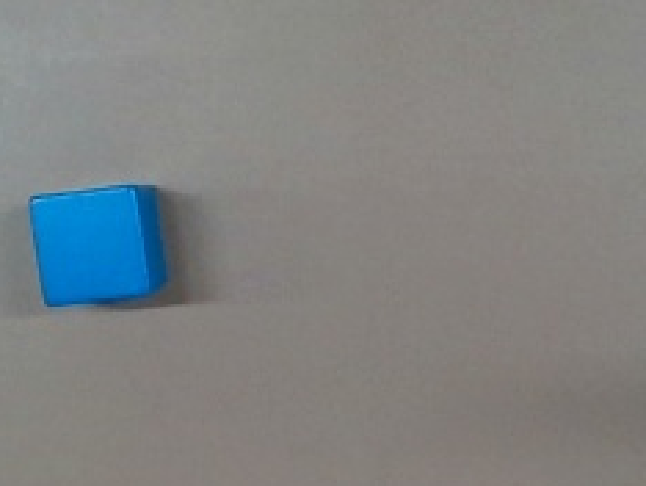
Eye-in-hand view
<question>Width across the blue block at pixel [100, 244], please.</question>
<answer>5.5 centimeters.</answer>
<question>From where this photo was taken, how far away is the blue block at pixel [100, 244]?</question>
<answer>47.6 centimeters.</answer>
